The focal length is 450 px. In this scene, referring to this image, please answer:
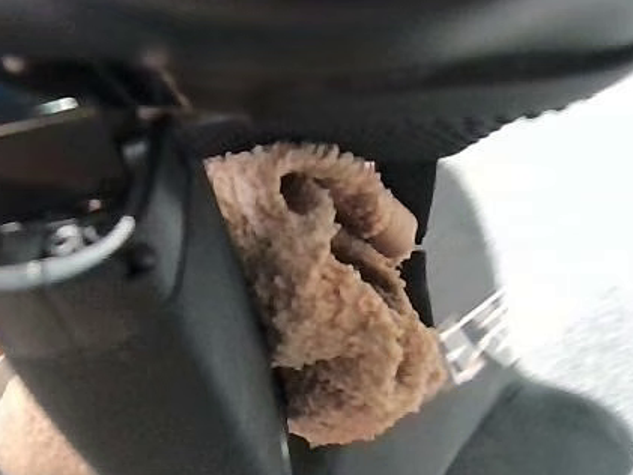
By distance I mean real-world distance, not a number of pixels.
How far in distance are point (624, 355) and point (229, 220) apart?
0.572m

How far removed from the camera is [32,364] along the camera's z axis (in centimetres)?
5.7

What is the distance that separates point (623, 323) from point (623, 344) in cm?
3.0

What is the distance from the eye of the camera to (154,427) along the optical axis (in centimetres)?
6.6

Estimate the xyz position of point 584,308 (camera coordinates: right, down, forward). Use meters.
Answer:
(0.333, 0.091, 0.577)

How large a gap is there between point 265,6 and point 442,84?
0.077ft

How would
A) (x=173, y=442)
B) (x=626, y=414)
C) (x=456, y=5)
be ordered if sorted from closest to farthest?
(x=456, y=5) < (x=173, y=442) < (x=626, y=414)

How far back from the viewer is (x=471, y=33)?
5.1cm

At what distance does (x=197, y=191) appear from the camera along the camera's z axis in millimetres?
64

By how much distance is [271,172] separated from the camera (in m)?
0.080

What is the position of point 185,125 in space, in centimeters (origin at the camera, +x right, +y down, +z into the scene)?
(-1.8, -1.6, 6.5)

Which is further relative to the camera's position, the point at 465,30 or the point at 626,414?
the point at 626,414

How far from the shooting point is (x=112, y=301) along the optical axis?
0.054m

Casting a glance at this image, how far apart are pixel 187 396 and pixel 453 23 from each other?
59 mm

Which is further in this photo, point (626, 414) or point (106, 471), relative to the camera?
point (626, 414)

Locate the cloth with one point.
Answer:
[330,289]

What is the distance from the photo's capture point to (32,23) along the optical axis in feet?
0.142

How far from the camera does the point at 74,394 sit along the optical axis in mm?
60
